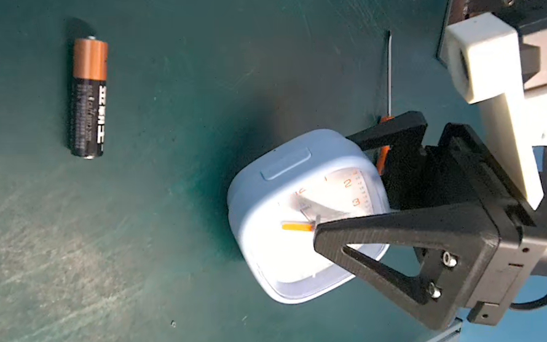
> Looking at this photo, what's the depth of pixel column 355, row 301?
Somewhere near 43.5cm.
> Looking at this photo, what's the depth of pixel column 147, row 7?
Somewhere near 19.2cm.
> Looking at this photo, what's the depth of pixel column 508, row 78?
Somewhere near 18.5cm.
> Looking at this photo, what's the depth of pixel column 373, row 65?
Somewhere near 37.3cm.
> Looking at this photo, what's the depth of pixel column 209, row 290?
Somewhere near 26.8cm.
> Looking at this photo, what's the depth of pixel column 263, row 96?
Somewhere near 27.0cm.
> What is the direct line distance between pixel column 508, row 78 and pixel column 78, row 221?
roughly 20.0cm
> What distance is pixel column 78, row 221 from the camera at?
18.9cm, roughly.
